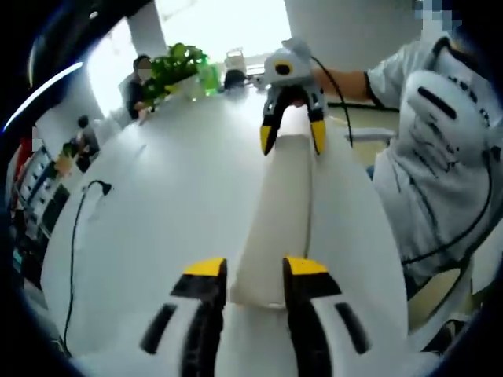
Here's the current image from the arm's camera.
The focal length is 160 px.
Question: Edge to edge, how wide is the long pale cutlery case?
Answer: about 6.1 cm

Question: The white counter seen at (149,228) and the long pale cutlery case: which one is nearer to the camera?
Answer: the long pale cutlery case

Question: How far is the long pale cutlery case seen at (277,224) to the white counter?
Answer: about 19.7 cm

